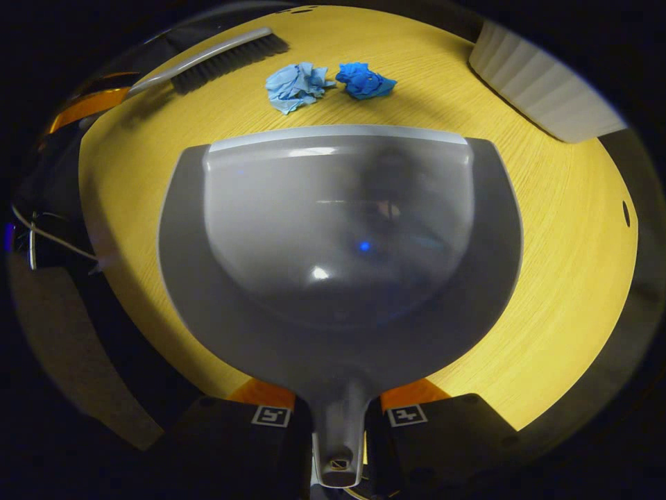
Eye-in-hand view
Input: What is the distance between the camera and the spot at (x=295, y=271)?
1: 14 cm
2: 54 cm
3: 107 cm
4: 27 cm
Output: 1
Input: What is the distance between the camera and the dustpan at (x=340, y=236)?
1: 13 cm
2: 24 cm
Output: 1
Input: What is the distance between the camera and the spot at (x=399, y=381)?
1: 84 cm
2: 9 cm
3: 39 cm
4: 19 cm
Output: 2
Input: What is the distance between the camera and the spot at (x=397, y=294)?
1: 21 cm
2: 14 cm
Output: 2
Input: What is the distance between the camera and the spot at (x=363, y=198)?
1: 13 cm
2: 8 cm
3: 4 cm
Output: 1
